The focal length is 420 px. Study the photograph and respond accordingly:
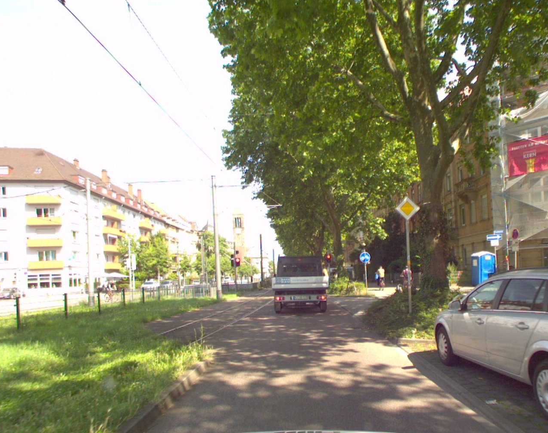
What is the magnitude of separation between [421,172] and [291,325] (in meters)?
5.69

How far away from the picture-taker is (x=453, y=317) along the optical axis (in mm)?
5894

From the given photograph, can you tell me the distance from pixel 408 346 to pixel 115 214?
7132 centimetres

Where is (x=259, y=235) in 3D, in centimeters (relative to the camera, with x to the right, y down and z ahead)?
(-165, 265, 5669)

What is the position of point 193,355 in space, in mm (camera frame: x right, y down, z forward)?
(-1306, 2269, 6766)

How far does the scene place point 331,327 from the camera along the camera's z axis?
11193 mm

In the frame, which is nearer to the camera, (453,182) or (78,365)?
(78,365)

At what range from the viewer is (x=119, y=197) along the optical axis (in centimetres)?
7937

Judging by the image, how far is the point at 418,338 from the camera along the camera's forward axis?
8.08 metres

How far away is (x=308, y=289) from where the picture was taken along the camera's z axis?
14.9 metres

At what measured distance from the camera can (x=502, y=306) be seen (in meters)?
4.73

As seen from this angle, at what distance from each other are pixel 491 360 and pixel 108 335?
27.9ft

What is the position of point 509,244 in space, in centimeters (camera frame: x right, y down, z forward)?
(1492, 173, 2549)

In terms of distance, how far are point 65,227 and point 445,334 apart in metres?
61.3

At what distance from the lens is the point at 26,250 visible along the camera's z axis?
5743 cm

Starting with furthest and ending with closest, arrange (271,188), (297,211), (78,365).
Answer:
(297,211)
(271,188)
(78,365)

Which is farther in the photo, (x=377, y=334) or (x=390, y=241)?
(x=390, y=241)

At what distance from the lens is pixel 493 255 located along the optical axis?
26.0 meters

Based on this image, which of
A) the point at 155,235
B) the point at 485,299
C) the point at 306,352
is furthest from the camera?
the point at 155,235

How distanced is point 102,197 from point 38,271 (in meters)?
16.8

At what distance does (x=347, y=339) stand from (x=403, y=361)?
257 cm

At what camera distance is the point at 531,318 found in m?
4.02

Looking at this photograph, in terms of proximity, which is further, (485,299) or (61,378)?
(61,378)
